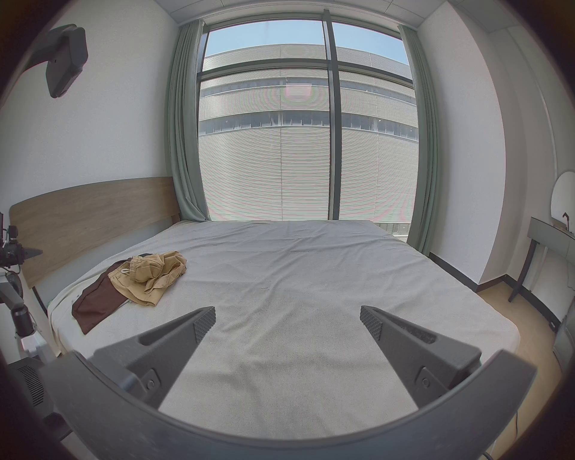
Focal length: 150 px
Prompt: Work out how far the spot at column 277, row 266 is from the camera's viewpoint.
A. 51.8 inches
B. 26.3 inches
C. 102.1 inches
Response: B

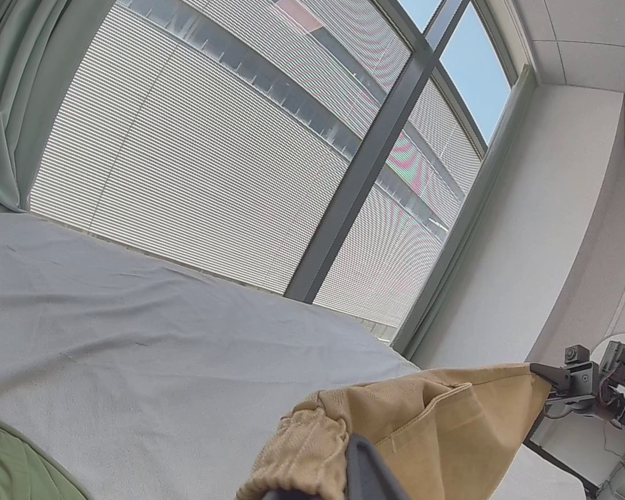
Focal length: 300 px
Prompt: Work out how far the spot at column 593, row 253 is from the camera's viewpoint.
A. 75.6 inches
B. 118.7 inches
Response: A

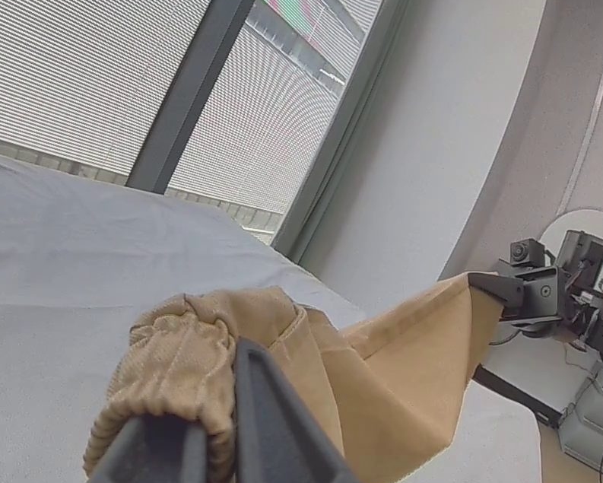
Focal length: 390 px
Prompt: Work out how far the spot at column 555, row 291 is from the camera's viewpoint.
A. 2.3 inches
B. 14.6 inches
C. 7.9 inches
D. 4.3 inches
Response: B

